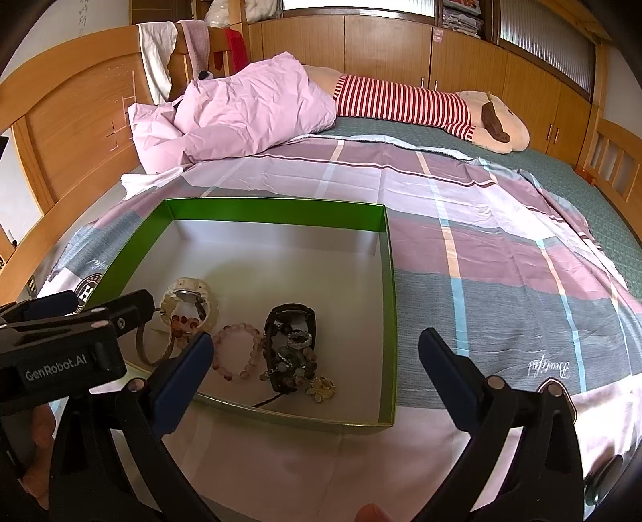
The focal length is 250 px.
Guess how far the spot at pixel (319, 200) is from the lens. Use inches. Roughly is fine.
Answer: approx. 10 inches
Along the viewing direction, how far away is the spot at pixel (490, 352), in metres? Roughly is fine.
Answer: approx. 0.19 metres
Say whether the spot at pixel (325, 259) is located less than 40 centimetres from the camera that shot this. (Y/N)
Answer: Y
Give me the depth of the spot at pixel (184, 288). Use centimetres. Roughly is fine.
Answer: approx. 22 centimetres
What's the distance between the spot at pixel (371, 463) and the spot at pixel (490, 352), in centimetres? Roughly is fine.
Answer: approx. 16 centimetres
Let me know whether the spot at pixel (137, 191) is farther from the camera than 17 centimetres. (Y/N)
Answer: Y
